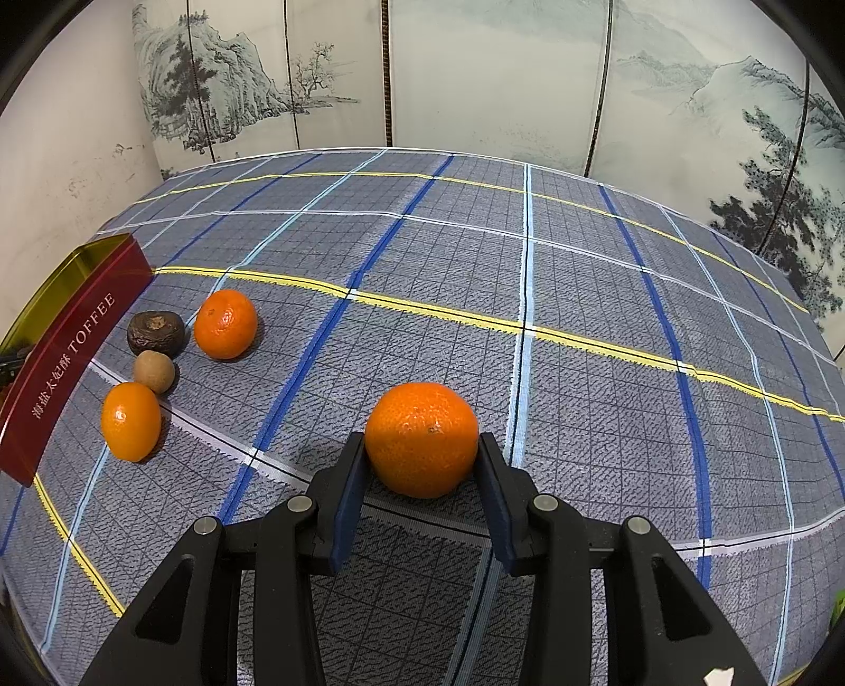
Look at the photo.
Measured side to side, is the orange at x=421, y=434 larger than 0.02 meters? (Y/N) Y
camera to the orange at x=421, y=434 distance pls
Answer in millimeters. 99 millimeters
